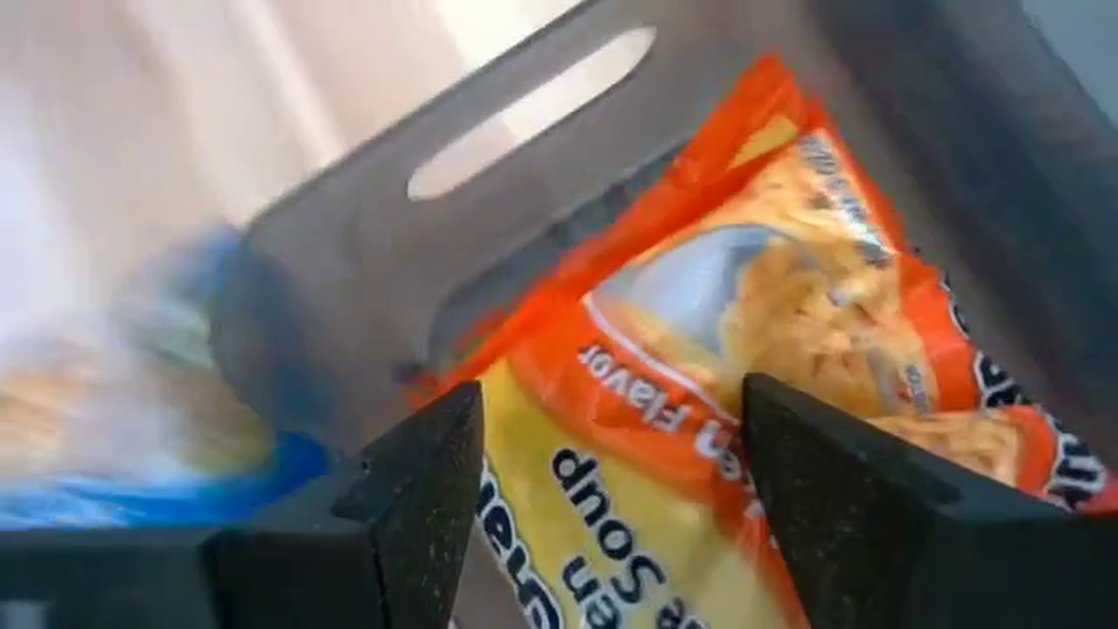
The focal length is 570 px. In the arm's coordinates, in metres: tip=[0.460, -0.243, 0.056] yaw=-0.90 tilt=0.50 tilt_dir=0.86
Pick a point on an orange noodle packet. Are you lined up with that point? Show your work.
Orange noodle packet: at (734, 350)
Spot straight below the gripper: (612, 409)
Gap right in the image ≈ 0.022 m
Gap up in the image ≈ 0.011 m
Image right, in the arm's axes = (cos(yaw), sin(yaw)) = (cos(-0.90), sin(-0.90)) = (0.622, -0.783)
Image up, in the arm's axes = (-sin(yaw), cos(yaw)) = (0.783, 0.622)
Move = gap right × image right + gap up × image up = 0.022 × (0.622, -0.783) + 0.011 × (0.783, 0.622) = (0.022, -0.010) m
Goal = tip + move = (0.460, -0.243) + (0.022, -0.010) = (0.482, -0.253) m
Distance to move = √(0.022² + (-0.010)²) = 0.024 m
Lined up (within 0.02 m)? 0.024 ≥ 0.02, so no
